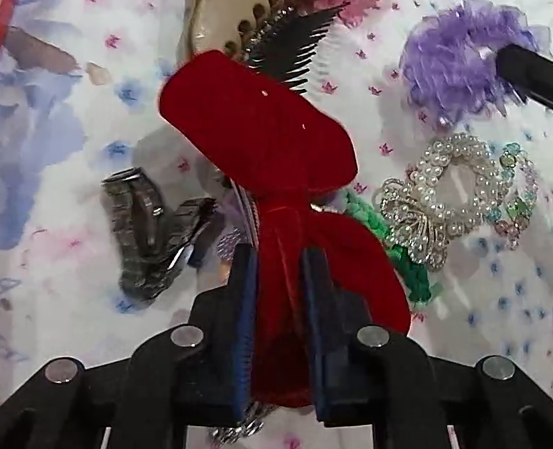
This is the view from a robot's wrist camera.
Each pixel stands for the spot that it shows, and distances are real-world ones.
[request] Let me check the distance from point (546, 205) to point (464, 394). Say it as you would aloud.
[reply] two hundred forty millimetres
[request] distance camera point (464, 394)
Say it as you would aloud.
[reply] seventy-one millimetres
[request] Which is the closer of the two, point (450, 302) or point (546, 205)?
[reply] point (450, 302)
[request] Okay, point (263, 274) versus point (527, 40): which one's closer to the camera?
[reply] point (263, 274)
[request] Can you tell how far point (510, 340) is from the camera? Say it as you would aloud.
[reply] two hundred five millimetres
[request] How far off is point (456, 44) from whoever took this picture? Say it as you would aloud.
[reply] one hundred eighty-seven millimetres
